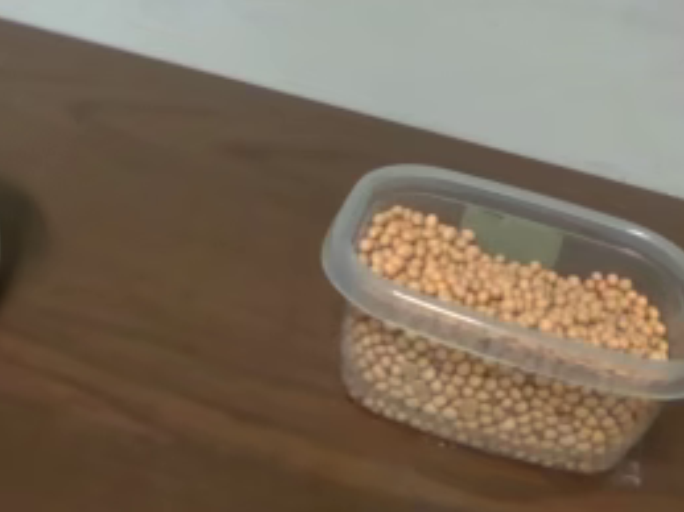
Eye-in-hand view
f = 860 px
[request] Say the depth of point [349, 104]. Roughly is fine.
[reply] 0.62 m
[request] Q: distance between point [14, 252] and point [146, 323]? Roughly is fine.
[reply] 0.08 m
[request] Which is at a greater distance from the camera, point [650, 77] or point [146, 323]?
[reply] Point [650, 77]
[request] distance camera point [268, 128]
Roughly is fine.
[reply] 0.56 m
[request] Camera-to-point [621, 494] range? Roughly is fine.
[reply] 0.34 m
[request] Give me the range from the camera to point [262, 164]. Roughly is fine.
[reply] 0.52 m
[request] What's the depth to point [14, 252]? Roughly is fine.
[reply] 0.40 m
